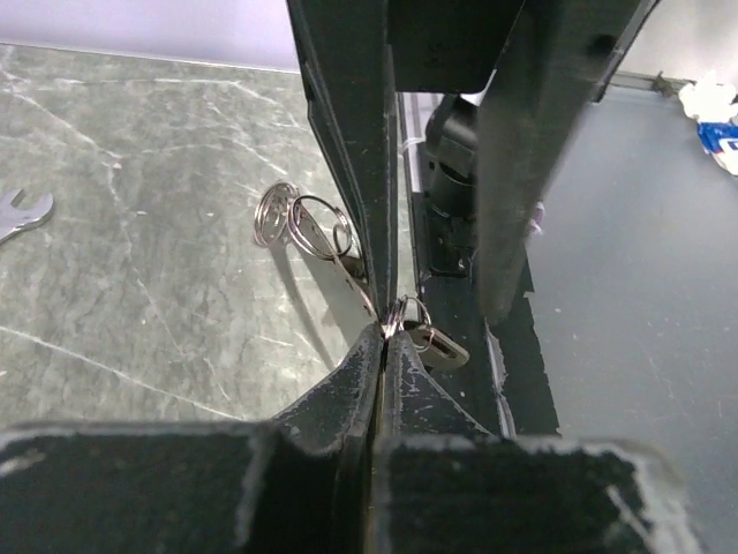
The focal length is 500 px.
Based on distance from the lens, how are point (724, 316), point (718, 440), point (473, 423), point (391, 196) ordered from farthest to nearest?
point (724, 316) > point (718, 440) > point (391, 196) > point (473, 423)

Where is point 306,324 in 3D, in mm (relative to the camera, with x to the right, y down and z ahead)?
(-58, 45, 472)

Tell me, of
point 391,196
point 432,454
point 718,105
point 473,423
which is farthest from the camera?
point 718,105

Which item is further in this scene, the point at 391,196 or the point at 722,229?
the point at 722,229

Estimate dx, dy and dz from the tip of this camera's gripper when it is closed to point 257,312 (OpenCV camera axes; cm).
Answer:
(-10.9, 1.4, 32.5)

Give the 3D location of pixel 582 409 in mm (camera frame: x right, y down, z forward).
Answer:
(200, 123, 448)

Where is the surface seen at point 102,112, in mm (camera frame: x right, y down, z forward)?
(-308, -191, 601)

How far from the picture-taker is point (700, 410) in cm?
45.9

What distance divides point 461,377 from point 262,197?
28.1 centimetres

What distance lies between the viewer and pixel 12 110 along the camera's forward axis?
0.588 m

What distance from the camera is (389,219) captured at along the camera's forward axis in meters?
0.130

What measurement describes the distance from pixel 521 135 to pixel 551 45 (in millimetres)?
21

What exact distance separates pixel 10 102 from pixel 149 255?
0.279 m

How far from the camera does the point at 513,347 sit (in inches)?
18.72

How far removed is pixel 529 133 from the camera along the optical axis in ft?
0.393

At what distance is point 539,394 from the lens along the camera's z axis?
45.1cm

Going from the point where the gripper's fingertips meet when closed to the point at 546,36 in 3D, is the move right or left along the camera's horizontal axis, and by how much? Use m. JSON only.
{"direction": "right", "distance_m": 0.033}

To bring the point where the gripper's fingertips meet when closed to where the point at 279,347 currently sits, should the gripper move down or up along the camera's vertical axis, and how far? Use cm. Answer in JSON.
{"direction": "down", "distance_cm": 4.5}

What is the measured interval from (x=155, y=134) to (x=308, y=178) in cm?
18.3

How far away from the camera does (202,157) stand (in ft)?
1.898

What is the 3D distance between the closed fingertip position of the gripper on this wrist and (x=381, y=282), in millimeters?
20

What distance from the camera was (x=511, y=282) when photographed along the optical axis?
14.3 centimetres

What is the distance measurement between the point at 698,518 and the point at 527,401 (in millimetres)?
173

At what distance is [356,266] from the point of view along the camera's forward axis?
509 millimetres

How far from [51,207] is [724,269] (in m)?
0.750

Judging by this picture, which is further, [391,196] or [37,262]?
[37,262]

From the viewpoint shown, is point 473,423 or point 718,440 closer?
point 473,423
